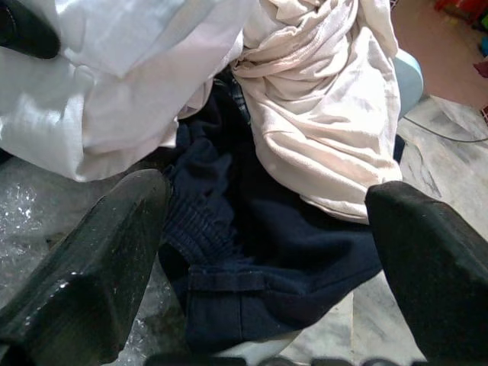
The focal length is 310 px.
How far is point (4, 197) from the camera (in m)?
0.183
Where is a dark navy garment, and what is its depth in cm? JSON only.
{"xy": [259, 252], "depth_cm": 21.4}
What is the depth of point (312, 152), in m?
0.207
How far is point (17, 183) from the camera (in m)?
0.188
